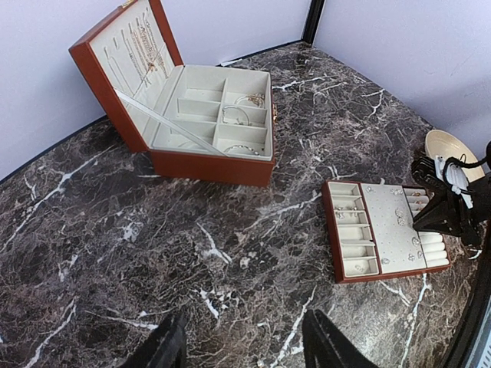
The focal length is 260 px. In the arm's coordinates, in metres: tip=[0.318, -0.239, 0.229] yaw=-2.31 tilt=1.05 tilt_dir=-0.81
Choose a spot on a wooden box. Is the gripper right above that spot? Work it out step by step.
Wooden box: at (220, 126)
Going straight down, the gripper lands at: (224, 343)
Error right in the image ~ -0.014 m
Error up in the image ~ 0.309 m
Image right, in the arm's axes = (cos(yaw), sin(yaw)) = (cos(-2.31), sin(-2.31)) = (-0.674, -0.739)
Image up, in the arm's axes = (-sin(yaw), cos(yaw)) = (0.739, -0.674)
Move = error right * image right + error up * image up = -0.014 * (-0.674, -0.739) + 0.309 * (0.739, -0.674) = (0.238, -0.198) m
Goal = tip + move = (0.318, -0.239) + (0.238, -0.198) = (0.556, -0.437) m
Distance to move = sqrt(0.238**2 + (-0.198)**2) = 0.310 m
Lined up (within 0.02 m)? 0.310 >= 0.02, so no
